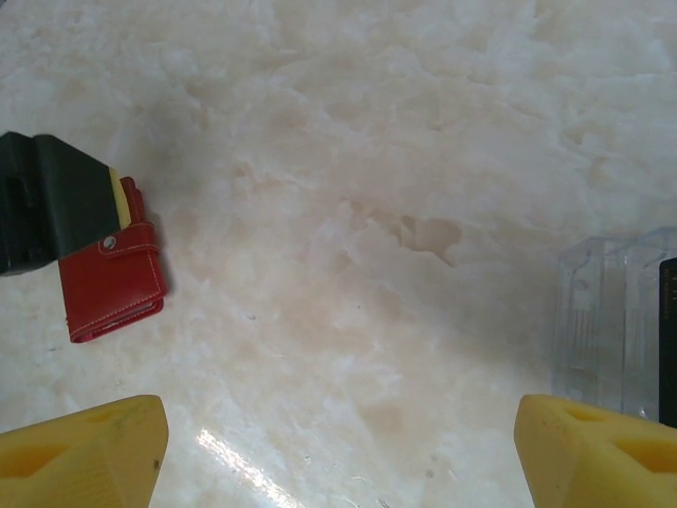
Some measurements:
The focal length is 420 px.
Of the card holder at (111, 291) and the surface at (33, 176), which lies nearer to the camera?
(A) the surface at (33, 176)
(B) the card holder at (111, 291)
(A) the surface at (33, 176)
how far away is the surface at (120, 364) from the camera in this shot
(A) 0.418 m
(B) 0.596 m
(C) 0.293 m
(C) 0.293 m
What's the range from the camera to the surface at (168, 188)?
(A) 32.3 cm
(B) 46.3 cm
(A) 32.3 cm
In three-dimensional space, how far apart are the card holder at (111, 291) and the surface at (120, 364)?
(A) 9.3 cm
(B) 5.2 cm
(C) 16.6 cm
(B) 5.2 cm
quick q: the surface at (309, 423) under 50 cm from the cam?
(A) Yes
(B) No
(A) Yes
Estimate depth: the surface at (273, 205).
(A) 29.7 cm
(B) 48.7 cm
(A) 29.7 cm
